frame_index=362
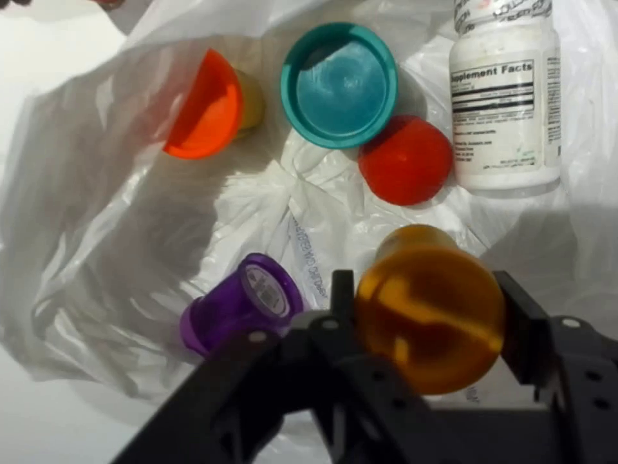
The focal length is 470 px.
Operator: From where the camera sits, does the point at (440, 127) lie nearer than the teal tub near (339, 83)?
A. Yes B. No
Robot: B. No
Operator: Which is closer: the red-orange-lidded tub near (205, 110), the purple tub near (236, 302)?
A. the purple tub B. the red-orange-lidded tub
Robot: B. the red-orange-lidded tub
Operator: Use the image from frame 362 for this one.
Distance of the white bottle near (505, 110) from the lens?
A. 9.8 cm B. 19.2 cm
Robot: B. 19.2 cm
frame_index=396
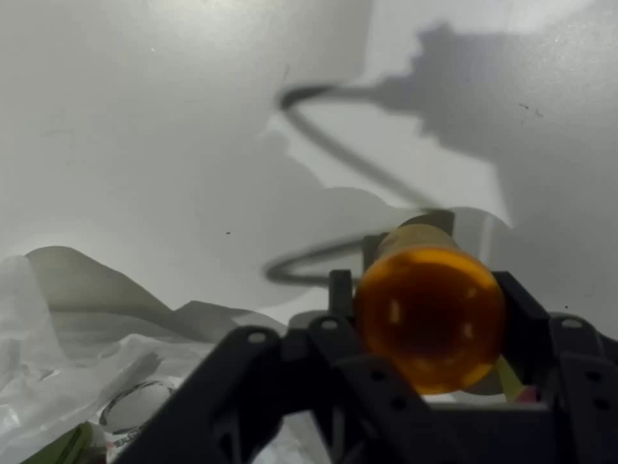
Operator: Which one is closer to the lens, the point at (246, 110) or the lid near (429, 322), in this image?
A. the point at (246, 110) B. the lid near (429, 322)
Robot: B. the lid near (429, 322)
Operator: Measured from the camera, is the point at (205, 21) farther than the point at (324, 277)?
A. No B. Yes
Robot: A. No
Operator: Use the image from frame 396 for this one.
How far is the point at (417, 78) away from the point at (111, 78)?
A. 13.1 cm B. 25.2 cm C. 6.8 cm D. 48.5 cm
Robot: A. 13.1 cm
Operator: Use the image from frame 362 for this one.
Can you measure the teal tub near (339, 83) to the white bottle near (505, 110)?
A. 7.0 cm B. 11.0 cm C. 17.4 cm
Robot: A. 7.0 cm
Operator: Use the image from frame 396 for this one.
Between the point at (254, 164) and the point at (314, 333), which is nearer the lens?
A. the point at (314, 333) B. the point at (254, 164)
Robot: A. the point at (314, 333)
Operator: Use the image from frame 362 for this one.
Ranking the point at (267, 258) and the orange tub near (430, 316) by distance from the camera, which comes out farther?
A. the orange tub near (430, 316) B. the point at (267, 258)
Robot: B. the point at (267, 258)
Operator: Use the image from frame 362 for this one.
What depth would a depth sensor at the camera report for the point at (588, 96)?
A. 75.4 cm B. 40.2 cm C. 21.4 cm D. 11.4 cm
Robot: C. 21.4 cm
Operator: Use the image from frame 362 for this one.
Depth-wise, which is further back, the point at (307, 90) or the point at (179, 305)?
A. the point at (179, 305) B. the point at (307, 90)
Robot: A. the point at (179, 305)
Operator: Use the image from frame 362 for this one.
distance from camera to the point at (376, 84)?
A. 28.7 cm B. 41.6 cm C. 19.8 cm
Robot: C. 19.8 cm
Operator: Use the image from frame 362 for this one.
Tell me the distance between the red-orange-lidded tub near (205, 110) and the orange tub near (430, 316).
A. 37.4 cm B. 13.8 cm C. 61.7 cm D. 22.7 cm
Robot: B. 13.8 cm
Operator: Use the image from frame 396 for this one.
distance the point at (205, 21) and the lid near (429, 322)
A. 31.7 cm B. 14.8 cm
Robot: B. 14.8 cm
